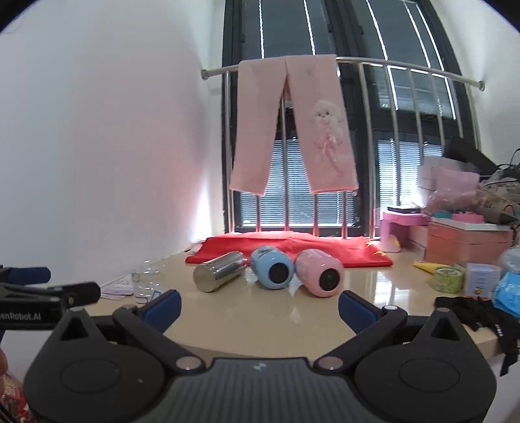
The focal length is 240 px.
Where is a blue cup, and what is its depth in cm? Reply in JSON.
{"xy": [272, 267], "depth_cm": 50.7}
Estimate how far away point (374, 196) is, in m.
1.028
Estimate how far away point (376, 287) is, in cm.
49.8
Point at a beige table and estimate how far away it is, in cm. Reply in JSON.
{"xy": [260, 322], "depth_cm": 38.6}
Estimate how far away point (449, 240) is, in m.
0.508
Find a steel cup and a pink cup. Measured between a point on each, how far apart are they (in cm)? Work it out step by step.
Steel cup: at (219, 272), depth ≈ 52.1 cm
Pink cup: at (320, 272), depth ≈ 45.1 cm
Difference in the image plane ≈ 20.6 cm
Depth difference = 52.1 - 45.1 = 7.0 cm
Distance = √(difference in the image plane² + depth difference²) = √(20.6² + 7.0²) = 21.8 cm
